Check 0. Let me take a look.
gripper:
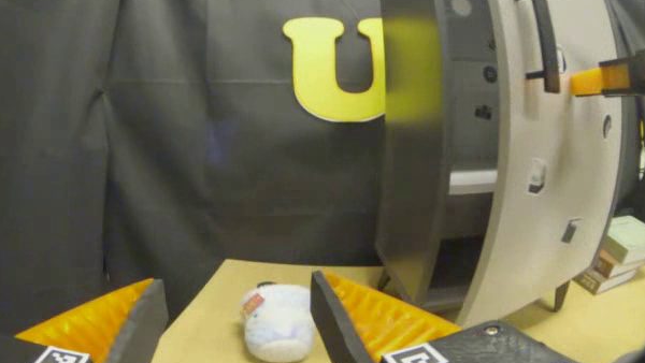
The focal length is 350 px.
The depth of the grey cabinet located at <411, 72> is 58 centimeters.
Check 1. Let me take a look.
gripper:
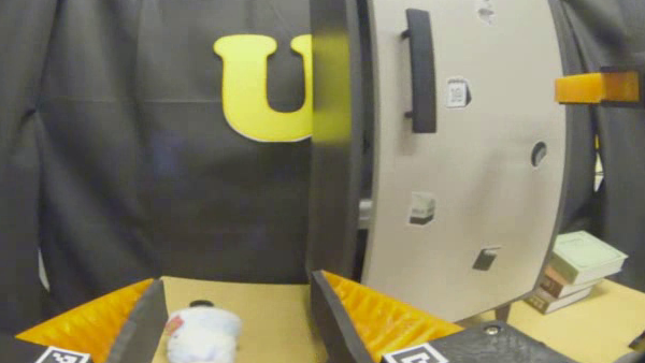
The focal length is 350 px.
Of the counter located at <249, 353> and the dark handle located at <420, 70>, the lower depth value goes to the dark handle.
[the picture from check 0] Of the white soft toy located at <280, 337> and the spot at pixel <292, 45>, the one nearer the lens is the white soft toy located at <280, 337>.
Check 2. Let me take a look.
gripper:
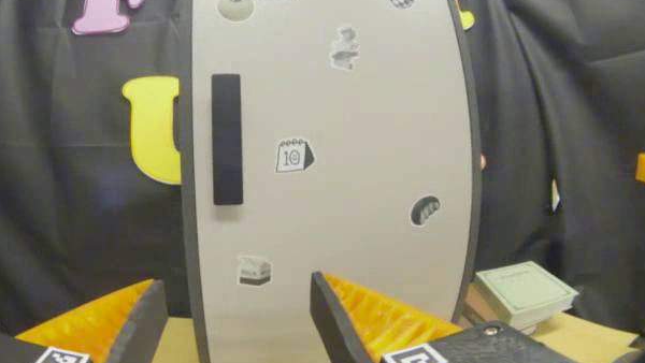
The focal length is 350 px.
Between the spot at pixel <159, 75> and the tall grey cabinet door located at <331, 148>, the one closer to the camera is the tall grey cabinet door located at <331, 148>.
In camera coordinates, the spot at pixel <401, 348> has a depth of 11 centimeters.
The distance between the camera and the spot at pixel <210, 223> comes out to 41 centimeters.
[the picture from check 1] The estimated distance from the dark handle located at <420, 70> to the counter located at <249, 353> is 67 centimeters.
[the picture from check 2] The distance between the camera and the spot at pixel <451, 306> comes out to 52 centimeters.
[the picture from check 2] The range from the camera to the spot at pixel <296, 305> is 45 centimeters.
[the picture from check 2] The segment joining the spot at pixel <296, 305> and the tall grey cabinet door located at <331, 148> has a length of 25 centimeters.
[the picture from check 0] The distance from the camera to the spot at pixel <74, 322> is 10 centimeters.
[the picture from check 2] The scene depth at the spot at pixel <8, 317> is 78 centimeters.
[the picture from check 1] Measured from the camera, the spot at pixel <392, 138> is 43 centimeters away.
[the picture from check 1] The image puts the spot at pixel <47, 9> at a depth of 72 centimeters.
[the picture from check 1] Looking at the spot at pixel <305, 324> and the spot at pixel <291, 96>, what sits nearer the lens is the spot at pixel <305, 324>.
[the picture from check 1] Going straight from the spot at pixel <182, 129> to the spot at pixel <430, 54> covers 77 centimeters.
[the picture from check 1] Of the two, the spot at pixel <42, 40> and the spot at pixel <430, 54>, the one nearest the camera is the spot at pixel <430, 54>.
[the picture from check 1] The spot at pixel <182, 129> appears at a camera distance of 92 centimeters.
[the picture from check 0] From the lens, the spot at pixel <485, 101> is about 77 centimeters away.
